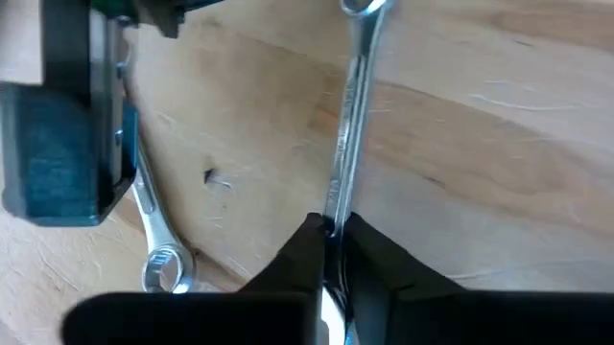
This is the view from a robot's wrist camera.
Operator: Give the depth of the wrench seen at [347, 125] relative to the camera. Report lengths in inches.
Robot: 4.1 in.
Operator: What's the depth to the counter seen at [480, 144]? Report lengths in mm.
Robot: 93 mm.
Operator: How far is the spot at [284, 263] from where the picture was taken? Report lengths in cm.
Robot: 6.9 cm.
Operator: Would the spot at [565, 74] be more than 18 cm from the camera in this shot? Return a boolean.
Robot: False
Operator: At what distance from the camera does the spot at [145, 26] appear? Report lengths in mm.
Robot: 137 mm.
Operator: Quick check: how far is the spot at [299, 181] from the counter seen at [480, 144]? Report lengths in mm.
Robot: 58 mm.
